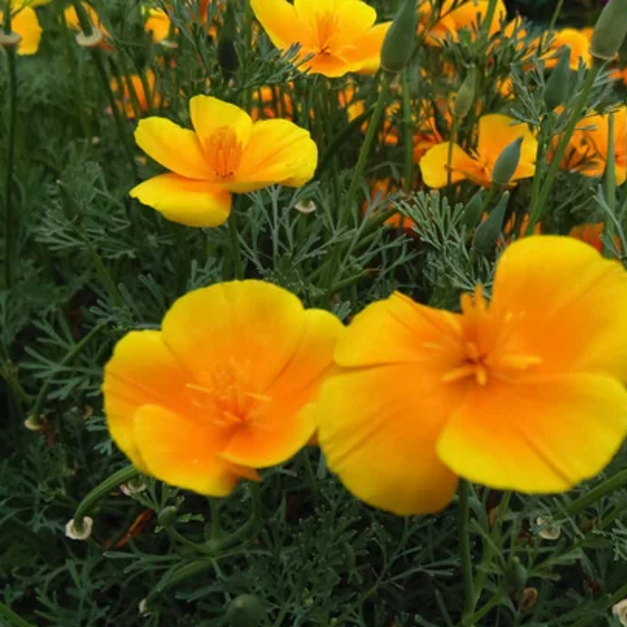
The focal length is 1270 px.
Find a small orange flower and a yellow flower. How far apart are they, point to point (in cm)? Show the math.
Small orange flower: pixel (220, 386), depth ≈ 25.6 cm
Yellow flower: pixel (488, 383), depth ≈ 24.0 cm
Gap across the image ≈ 5.3 cm
Depth gap = 25.6 - 24.0 = 1.6 cm
Straight-line distance = √(gap across the image² + depth gap²) = √(5.3² + 1.6²) = 5.5 cm
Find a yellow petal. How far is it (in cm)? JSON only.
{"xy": [537, 432], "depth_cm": 22.9}
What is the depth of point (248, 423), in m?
0.255
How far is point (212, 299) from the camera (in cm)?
25.9
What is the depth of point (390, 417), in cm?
23.2
